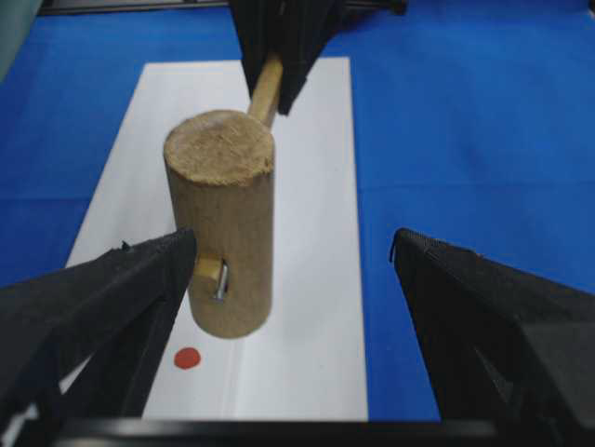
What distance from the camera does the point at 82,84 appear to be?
66.2 cm

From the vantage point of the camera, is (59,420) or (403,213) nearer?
(59,420)

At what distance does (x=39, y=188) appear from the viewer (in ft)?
1.787

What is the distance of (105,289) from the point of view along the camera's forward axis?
0.112 meters

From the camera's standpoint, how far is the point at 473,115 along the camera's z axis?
581 mm

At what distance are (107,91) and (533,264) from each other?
46.4 cm

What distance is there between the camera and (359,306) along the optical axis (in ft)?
1.393

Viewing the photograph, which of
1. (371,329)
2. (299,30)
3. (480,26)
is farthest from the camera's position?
(480,26)

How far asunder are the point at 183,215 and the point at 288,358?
204mm

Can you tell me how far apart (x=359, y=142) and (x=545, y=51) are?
0.260 meters

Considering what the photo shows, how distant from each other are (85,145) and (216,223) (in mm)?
421

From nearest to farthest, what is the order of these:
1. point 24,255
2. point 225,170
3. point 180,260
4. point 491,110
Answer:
point 180,260
point 225,170
point 24,255
point 491,110

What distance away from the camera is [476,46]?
66.6cm

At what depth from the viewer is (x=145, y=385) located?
0.135 m

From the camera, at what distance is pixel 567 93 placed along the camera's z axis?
1.966ft

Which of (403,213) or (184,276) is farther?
(403,213)

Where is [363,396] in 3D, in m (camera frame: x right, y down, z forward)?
(0.045, 0.100, 0.376)

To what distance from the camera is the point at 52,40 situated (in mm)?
736

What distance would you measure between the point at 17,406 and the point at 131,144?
51.0 cm

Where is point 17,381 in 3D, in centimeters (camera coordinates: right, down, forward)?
(-4.2, 2.2, 9.2)

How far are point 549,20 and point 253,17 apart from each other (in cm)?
54.9

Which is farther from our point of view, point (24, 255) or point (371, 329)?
point (24, 255)

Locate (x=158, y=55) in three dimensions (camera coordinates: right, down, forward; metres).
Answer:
(-0.155, -0.211, 0.696)
